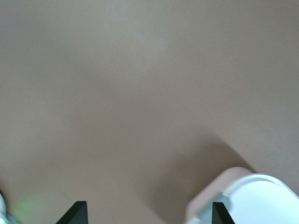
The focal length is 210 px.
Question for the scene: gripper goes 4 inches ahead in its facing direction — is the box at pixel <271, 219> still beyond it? yes
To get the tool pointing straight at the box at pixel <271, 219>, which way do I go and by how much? Move 7.9 inches to the right and 4.2 inches down to align with the box at pixel <271, 219>.
